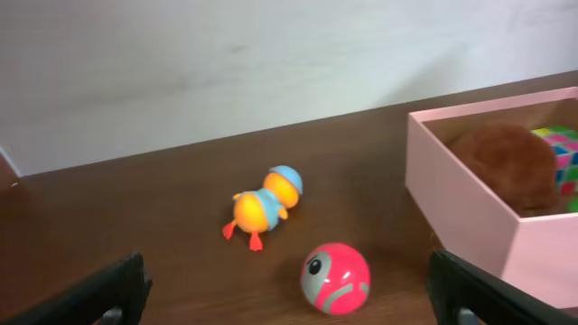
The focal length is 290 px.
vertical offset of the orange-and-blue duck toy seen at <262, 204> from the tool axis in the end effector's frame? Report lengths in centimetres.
11.8 centimetres down.
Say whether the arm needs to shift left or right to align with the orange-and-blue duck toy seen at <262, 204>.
Left.
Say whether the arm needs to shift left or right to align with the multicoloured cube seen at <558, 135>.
Right.
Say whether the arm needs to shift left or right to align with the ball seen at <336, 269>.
Right.
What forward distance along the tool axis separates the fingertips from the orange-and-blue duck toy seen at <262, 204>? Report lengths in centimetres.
~21.0 centimetres.
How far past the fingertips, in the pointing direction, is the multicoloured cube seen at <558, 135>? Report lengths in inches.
~9.1 inches.
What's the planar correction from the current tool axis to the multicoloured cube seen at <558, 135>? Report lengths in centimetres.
29.7 centimetres right and 4.2 centimetres down.
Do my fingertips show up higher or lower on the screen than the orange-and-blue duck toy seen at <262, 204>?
Lower.
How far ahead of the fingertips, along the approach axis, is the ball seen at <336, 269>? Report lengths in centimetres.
~9.7 centimetres.
